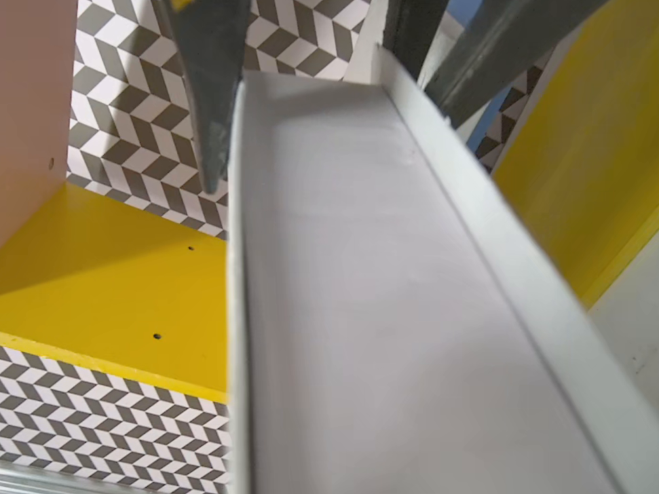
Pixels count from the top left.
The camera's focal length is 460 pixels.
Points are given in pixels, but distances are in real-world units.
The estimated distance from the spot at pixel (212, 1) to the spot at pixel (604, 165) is 305 mm.
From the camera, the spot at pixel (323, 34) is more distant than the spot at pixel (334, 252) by 386 mm.
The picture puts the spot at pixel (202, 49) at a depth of 91 mm.
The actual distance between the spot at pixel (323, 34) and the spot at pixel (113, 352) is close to 333 mm.
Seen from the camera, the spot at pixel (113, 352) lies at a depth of 338 mm.
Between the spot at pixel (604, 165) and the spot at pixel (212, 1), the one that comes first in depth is the spot at pixel (212, 1).
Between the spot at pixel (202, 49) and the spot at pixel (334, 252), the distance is 44 mm.
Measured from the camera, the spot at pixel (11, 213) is 372 mm away.
